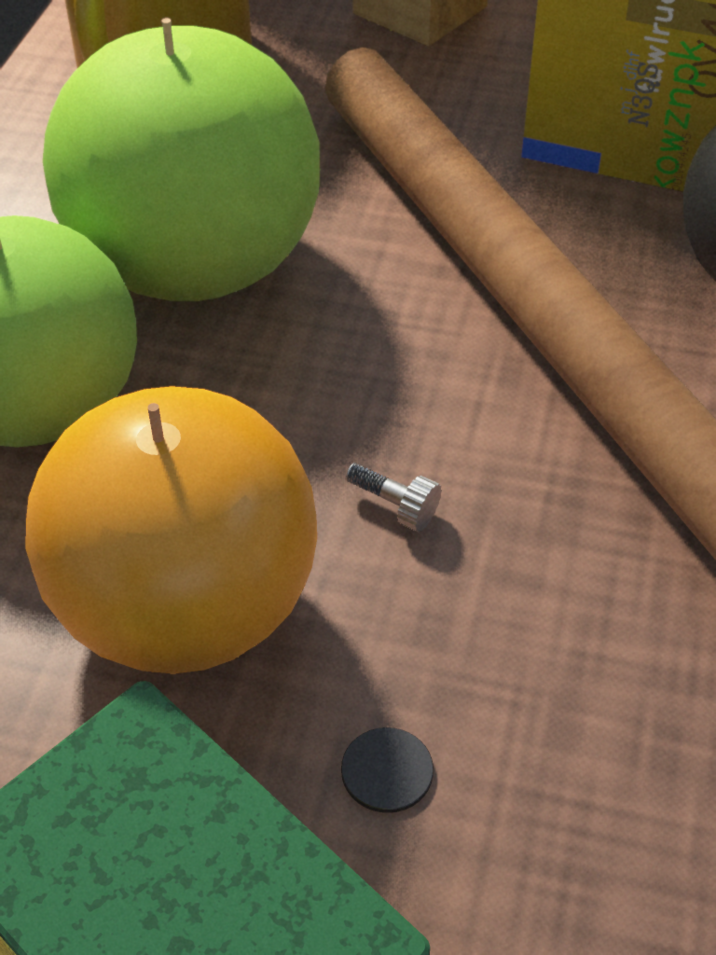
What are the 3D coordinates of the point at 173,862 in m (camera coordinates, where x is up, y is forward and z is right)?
(-0.078, 0.275, -0.037)

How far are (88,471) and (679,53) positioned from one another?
248mm

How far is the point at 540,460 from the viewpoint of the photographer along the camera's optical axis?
39.2 centimetres

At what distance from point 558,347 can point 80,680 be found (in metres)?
0.165

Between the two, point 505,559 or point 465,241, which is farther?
point 465,241

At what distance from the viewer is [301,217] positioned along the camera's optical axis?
0.410 meters

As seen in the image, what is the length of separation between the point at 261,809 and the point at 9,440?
141mm

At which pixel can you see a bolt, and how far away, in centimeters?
(407, 499), 36.6 centimeters

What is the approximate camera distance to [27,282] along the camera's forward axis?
355mm

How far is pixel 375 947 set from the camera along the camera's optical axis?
264 mm

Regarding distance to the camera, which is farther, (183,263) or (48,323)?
(183,263)

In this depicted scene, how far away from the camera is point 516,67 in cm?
52.6

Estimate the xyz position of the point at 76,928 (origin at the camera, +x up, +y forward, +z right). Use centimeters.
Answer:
(-8.8, 26.6, -5.5)

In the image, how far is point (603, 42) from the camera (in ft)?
1.454

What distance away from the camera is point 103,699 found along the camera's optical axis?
339 mm

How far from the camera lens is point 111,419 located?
0.316m

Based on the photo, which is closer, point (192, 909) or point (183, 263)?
point (192, 909)

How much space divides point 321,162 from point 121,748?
26.0cm
